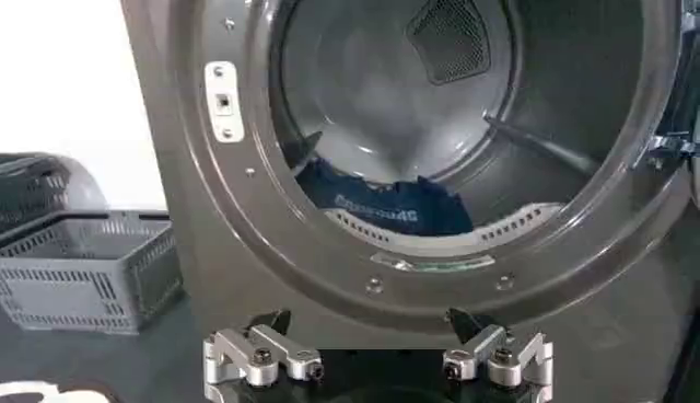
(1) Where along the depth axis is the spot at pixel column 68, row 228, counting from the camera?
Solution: I'd say 78.0 centimetres.
